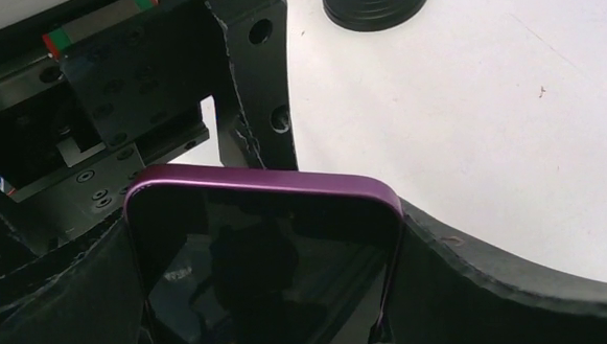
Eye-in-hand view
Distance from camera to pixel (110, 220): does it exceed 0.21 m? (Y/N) N
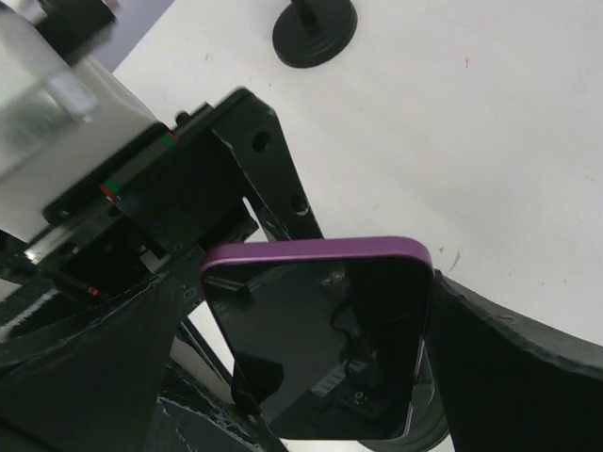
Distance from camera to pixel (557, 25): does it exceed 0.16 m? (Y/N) Y
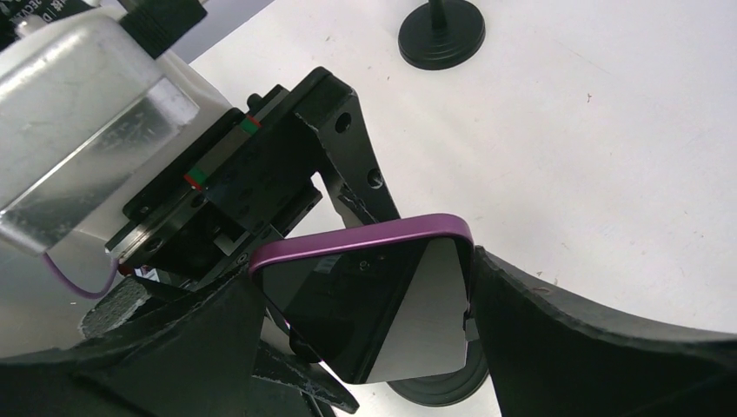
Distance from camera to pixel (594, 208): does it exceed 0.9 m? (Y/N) N
